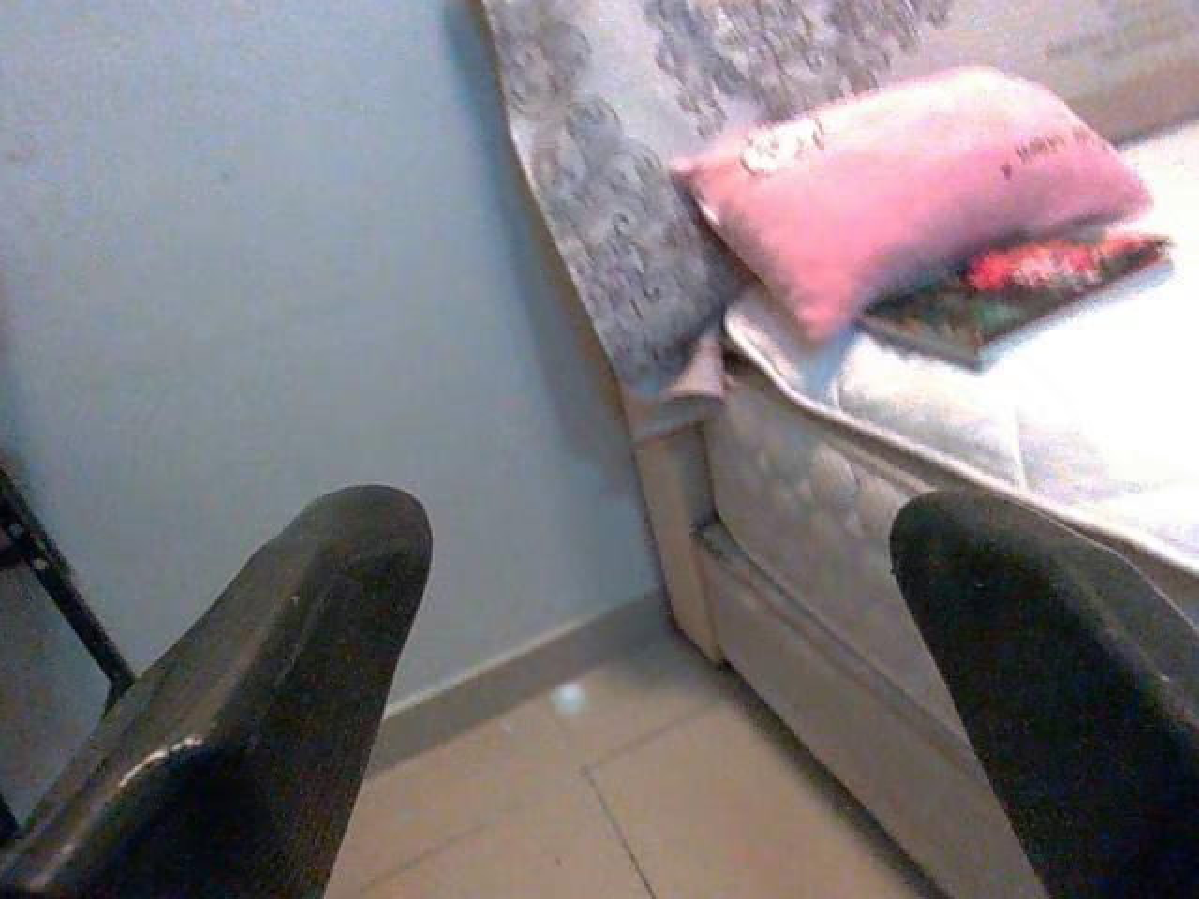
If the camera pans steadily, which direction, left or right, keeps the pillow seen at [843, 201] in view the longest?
right
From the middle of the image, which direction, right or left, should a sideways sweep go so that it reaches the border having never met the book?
left
